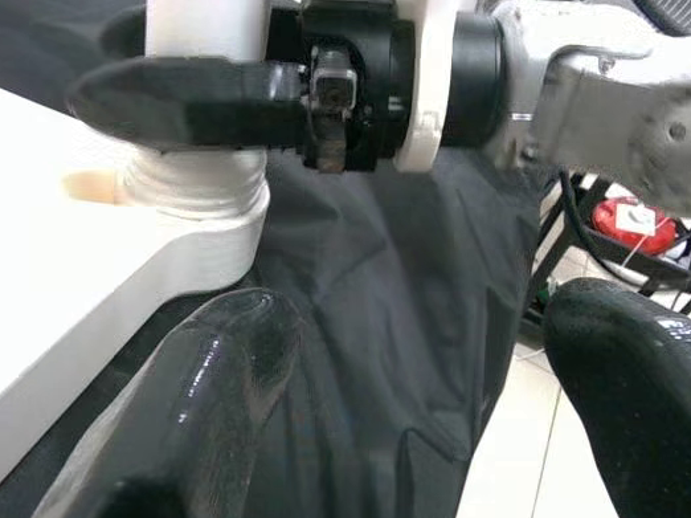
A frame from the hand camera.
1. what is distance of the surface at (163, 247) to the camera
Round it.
Its depth is about 19 centimetres.
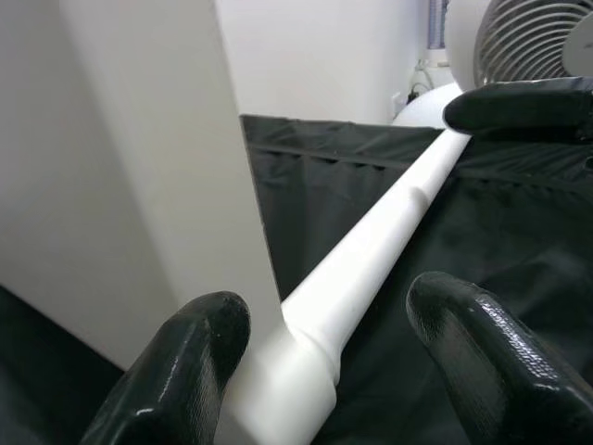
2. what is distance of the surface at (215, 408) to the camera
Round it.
Its depth is about 8 centimetres.
